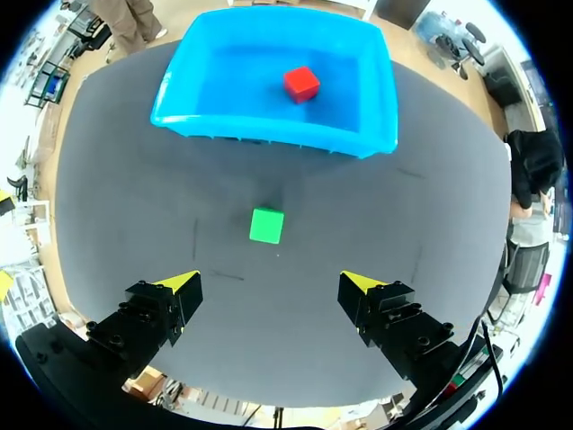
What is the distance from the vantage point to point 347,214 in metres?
0.21

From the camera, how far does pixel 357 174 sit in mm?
206

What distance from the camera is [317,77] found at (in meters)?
0.19

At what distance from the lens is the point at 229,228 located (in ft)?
0.69

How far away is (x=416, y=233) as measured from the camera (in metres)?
0.21

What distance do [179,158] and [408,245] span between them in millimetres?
317

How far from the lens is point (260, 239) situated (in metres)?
0.18

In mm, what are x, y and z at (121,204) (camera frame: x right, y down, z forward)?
(-245, -13, 206)

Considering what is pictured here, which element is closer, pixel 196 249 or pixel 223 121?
pixel 223 121

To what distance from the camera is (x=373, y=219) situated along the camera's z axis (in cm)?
21.1

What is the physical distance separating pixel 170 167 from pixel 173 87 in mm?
103

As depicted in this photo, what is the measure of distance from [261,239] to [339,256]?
96 millimetres

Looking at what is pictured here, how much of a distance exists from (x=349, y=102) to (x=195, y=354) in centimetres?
44.5

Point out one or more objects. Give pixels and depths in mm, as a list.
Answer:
- green cube (266, 225): 182 mm
- red cube (302, 85): 164 mm
- blue plastic box (270, 72): 190 mm

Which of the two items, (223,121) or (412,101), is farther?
(412,101)

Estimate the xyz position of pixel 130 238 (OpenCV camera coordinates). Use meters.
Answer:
(-0.229, 0.038, 0.211)

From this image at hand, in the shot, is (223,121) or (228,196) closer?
(223,121)

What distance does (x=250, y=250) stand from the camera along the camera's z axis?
214mm
